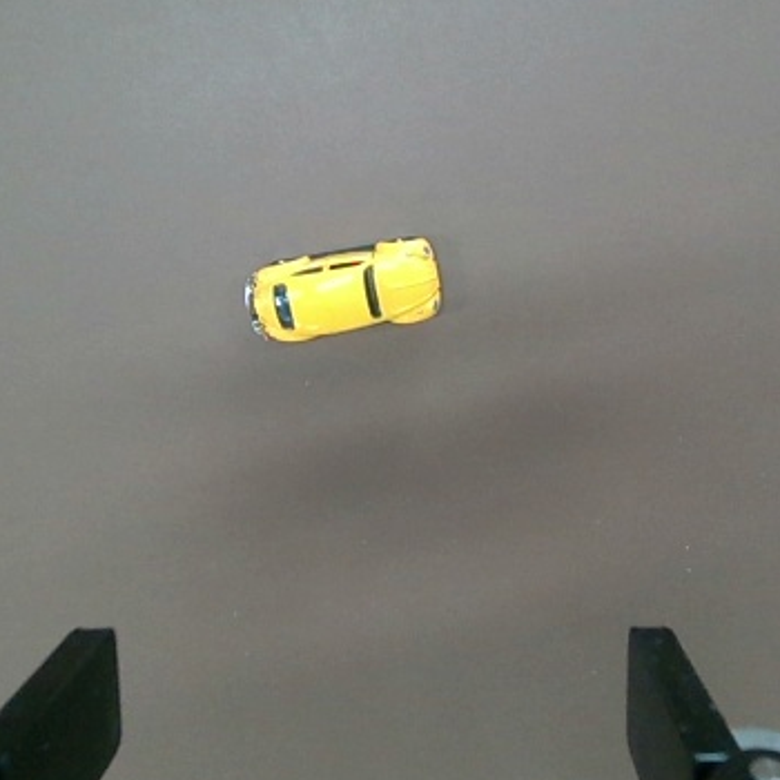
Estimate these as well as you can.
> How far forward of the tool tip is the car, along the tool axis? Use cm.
The car: 31.1 cm.
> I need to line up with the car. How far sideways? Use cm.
5.4 cm left.
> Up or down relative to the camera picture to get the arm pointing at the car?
Up from the camera's view.
